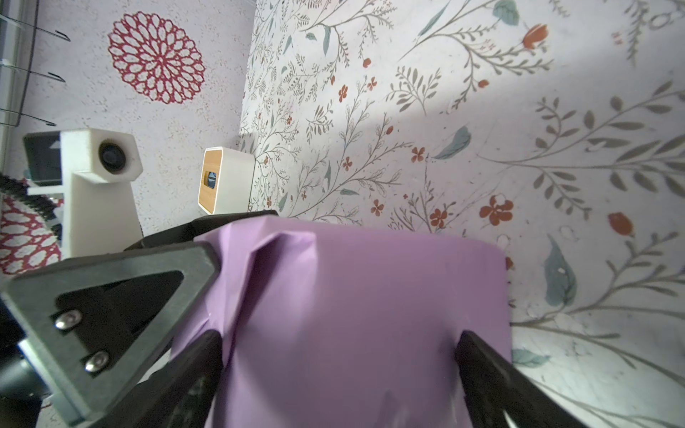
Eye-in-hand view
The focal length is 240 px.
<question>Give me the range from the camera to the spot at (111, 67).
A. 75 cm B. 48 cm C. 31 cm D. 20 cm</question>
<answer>B</answer>
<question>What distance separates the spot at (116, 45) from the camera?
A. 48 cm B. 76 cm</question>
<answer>A</answer>
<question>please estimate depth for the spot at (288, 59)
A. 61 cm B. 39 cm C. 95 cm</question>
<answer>B</answer>
